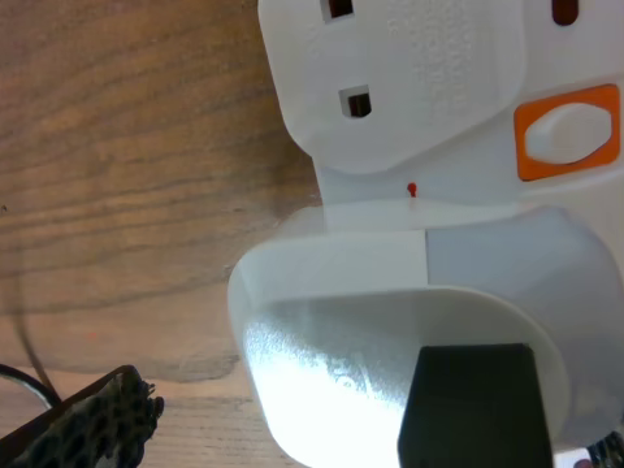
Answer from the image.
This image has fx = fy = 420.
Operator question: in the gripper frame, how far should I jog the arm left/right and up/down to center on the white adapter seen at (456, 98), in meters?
Right by 0.021 meters, up by 0.061 meters
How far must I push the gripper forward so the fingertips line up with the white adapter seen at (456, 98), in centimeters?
Approx. 0.8 centimeters
